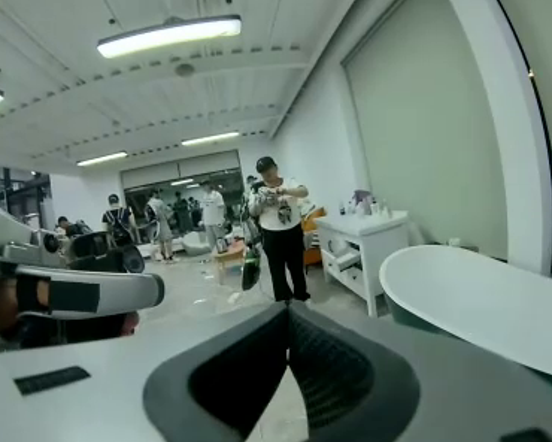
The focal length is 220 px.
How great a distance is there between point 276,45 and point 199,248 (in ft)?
13.842

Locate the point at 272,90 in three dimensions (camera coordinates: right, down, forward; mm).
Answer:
(-88, -2202, 3430)

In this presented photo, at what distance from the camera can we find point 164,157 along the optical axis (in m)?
4.194

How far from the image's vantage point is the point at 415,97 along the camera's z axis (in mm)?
1413

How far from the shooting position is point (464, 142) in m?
1.130

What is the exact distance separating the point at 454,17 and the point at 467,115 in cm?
66.5

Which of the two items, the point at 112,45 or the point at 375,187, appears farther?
the point at 375,187

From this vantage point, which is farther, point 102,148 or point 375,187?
point 102,148

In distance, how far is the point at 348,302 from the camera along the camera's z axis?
81.12 inches

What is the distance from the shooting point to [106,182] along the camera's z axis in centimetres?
392.5

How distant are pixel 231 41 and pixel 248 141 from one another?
2.556 m

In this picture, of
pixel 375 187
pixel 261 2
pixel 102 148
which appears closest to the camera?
pixel 261 2

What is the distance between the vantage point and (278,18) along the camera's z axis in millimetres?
1685

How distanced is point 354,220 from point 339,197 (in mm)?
940

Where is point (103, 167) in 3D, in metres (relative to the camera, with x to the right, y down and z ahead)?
(-3.478, -0.970, 3.878)

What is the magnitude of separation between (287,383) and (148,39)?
2.578 m

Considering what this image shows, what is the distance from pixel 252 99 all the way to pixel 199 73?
167.9cm

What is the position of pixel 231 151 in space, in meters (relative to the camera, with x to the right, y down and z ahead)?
(-0.938, -1.438, 4.540)

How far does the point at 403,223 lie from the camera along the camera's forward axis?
163.3 centimetres

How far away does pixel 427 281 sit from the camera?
1.114 metres

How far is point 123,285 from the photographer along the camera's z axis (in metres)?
0.134

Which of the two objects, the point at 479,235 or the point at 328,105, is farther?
the point at 328,105

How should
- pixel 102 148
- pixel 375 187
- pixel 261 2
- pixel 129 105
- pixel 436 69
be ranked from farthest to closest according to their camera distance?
pixel 102 148, pixel 129 105, pixel 375 187, pixel 261 2, pixel 436 69
